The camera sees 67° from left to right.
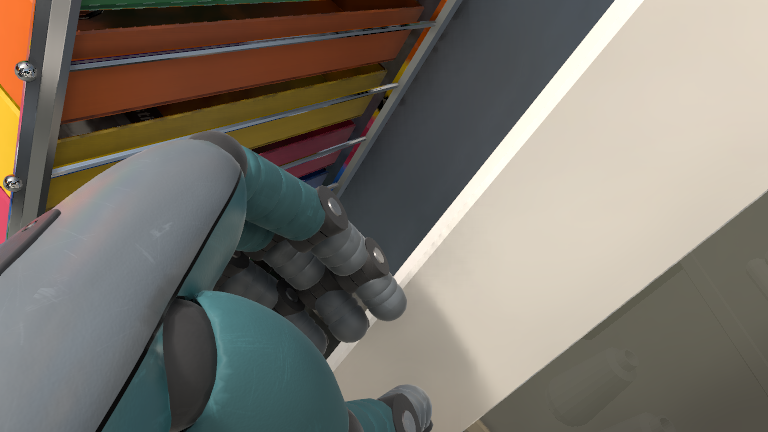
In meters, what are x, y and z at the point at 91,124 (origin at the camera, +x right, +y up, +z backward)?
(-0.219, 0.069, -0.438)

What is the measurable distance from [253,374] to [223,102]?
1.631ft

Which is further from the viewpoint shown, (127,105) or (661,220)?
(127,105)

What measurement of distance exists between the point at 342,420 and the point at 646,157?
0.424 ft

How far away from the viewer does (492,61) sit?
60.3cm

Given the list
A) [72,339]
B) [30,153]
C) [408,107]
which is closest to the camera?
[72,339]

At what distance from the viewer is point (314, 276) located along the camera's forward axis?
198 mm

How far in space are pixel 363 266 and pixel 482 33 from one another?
18.53 inches

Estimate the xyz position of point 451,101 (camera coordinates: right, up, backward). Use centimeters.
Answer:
(7.4, 12.6, -64.4)

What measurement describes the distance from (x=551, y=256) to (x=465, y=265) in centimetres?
3.3

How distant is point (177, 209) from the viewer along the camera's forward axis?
0.352 feet

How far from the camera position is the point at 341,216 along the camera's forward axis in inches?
7.13

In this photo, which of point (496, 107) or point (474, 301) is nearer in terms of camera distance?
point (474, 301)

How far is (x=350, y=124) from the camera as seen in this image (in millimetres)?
675

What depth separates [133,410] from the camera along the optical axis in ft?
0.261

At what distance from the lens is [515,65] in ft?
1.936

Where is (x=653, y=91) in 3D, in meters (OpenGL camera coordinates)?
(0.080, 0.037, -0.174)

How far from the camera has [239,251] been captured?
0.195 m

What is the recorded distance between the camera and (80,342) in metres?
0.078

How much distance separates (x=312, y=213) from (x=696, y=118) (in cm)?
11.8

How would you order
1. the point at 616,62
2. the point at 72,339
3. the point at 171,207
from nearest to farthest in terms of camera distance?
the point at 72,339 → the point at 171,207 → the point at 616,62

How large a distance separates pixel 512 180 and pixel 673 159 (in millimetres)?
50

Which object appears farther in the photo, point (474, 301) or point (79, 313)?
point (474, 301)
